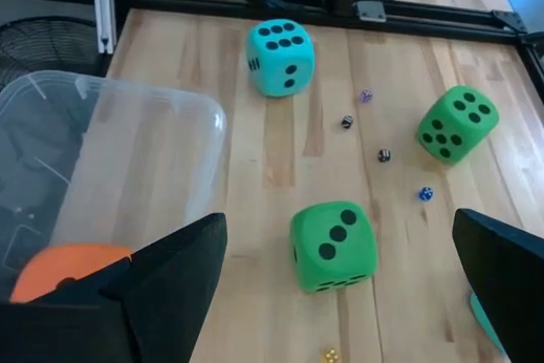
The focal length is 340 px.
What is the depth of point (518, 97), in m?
0.606
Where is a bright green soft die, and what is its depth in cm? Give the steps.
Pixel: (334, 252)
Edge pixels: (293, 251), (376, 239)
Span in pixels = sqrt((376 - 293)^2 + (251 - 239)^2) = 84 px
True span: about 8.5 cm
Depth = focal length * true span / span in pixels = 340 * 8.5 / 84 = 34.4 cm
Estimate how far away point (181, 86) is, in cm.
50.5
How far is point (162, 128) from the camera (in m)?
0.463
